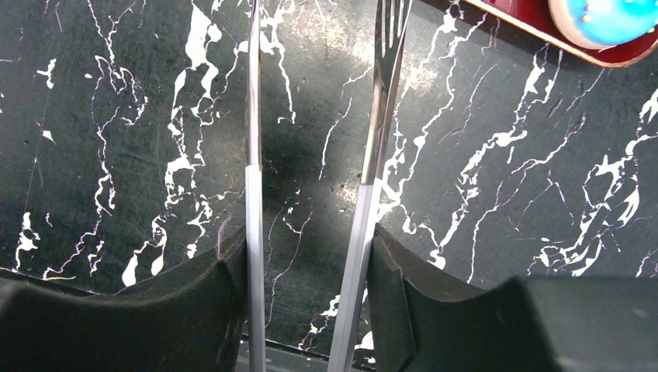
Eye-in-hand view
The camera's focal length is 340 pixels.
1. fingertips—the red tray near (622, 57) distance?
20.0 cm
2. Looking down the gripper's axis, how far ahead of the tips is the blue donut?
8.9 cm
3. Looking at the image, does the blue donut sit to the right of the end effector?
yes
